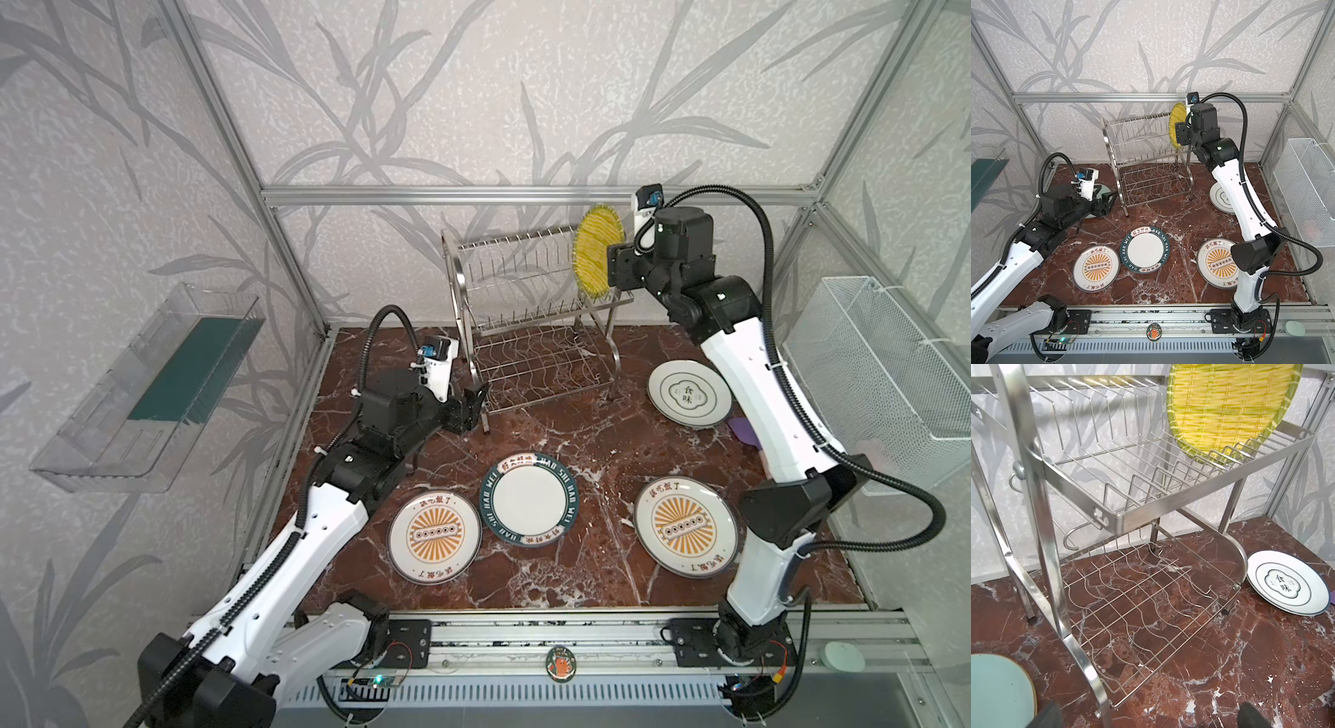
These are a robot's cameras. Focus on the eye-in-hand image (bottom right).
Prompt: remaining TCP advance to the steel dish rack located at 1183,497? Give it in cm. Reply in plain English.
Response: The remaining forward travel before the fingers are even with the steel dish rack located at 1183,497 is 9.7 centimeters.

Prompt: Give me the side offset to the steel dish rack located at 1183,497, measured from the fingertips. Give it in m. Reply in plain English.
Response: The TCP must translate sideways to align with the steel dish rack located at 1183,497, by 0.021 meters right.

